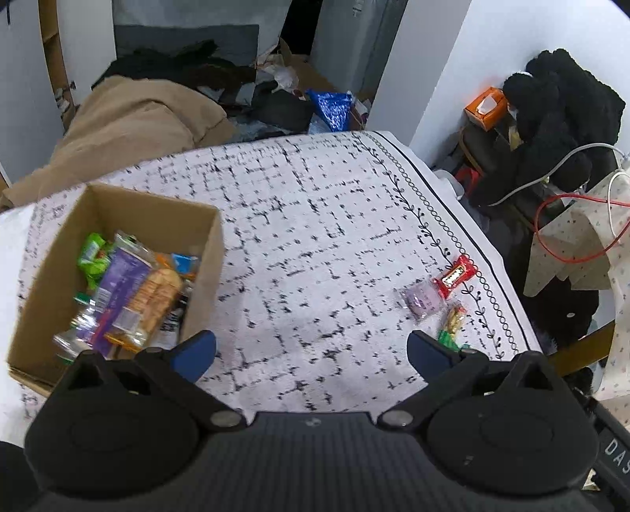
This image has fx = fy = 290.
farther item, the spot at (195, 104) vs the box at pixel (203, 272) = The spot at (195, 104).
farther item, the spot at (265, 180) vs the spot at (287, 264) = The spot at (265, 180).
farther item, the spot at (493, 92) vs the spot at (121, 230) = The spot at (493, 92).
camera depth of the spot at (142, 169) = 39.3cm.
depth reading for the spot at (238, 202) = 38.2cm.
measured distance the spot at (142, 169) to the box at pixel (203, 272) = 29.0cm.
